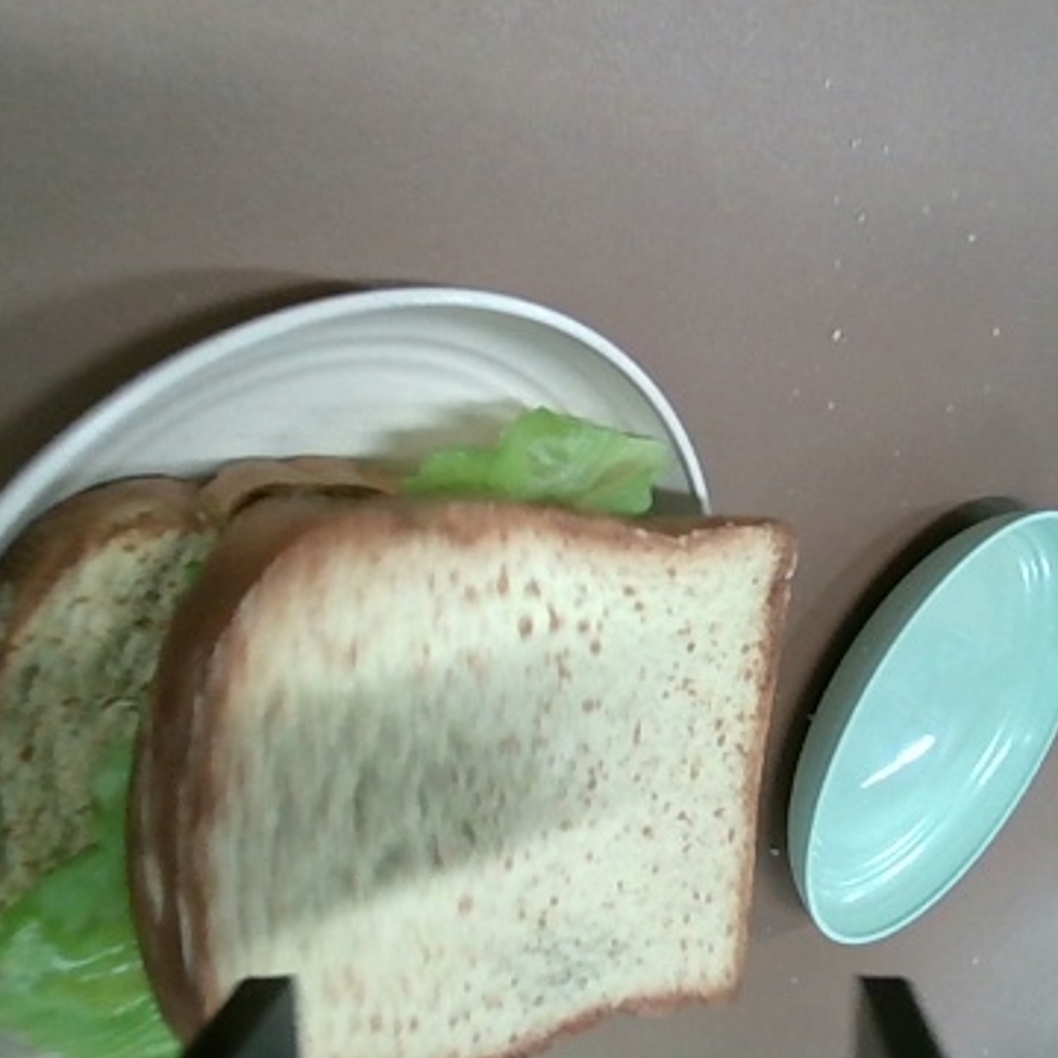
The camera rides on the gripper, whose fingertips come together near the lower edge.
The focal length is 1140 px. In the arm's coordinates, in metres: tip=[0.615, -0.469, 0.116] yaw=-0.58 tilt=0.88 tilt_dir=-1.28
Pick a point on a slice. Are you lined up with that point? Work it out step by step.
Slice: at (454, 756)
Where the gripper would land, going straight down: (395, 836)
Offset right in the picture ≈ 0.013 m
Offset up in the picture ≈ 0.009 m
Picture right, in the arm's axes = (cos(yaw), sin(yaw)) = (cos(-0.58), sin(-0.58)) = (0.836, -0.548)
Picture up, in the arm's axes = (-sin(yaw), cos(yaw)) = (0.548, 0.836)
Move = offset right × picture right + offset up × picture up = 0.013 × (0.836, -0.548) + 0.009 × (0.548, 0.836) = (0.016, 0.000) m
Goal = tip + move = (0.615, -0.469) + (0.016, 0.000) = (0.631, -0.469) m
Length of the move = √(0.016² + 0.000²) = 0.016 m
Lined up (within 0.02 m)? 0.016 < 0.02, so yes
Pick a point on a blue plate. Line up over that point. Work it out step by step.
Blue plate: at (950, 692)
Where the gripper would land, going straight down: (395, 836)
Offset right in the picture ≈ 0.287 m
Offset up in the picture ≈ -0.174 m, ignoring height (the point only appears above the landing spot because of the viewpoint)
Picture right, in the arm's axes = (cos(yaw), sin(yaw)) = (cos(-0.58), sin(-0.58)) = (0.836, -0.548)
Picture up, in the arm's axes = (-sin(yaw), cos(yaw)) = (0.548, 0.836)
Move = offset right × picture right + offset up × picture up = 0.287 × (0.836, -0.548) + (-0.174) × (0.548, 0.836) = (0.145, -0.303) m
Goal = tip + move = (0.615, -0.469) + (0.145, -0.303) = (0.760, -0.772) m
Length of the move = √(0.145² + (-0.303)²) = 0.336 m
Lined up to begin with (within 0.02 m)? 0.336 ≥ 0.02, so no
